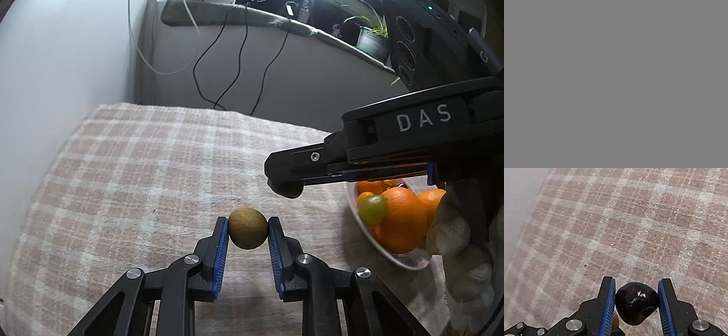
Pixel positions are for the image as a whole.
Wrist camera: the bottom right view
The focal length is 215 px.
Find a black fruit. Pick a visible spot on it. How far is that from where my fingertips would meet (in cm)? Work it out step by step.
Where the fingertips would meet: at (635, 289), depth: about 12.9 cm
Black fruit: at (635, 303), depth: about 11.9 cm
Forward = object depth - fingertip depth = 11.9 - 12.9 = -1.0 cm
Right of the fingertips: about 0.0 cm
Down from the fingertips: about 0.6 cm
Total distance = sqrt(forward^2 + right^2 + down^2) = sqrt((-1.0)^2 + 0.0^2 + 0.6^2) = 1.2 cm
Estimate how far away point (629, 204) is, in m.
0.225
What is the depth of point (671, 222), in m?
0.195
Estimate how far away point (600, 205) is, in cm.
24.2
